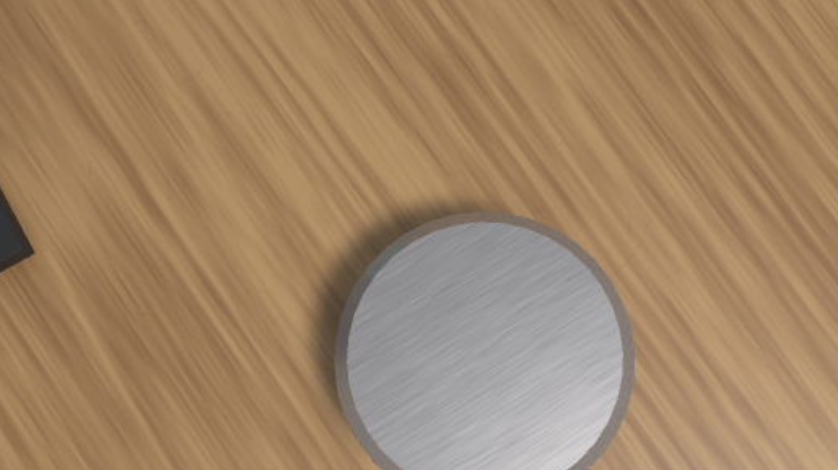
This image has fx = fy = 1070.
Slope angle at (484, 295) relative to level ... 0 deg
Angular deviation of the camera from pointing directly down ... 12 deg
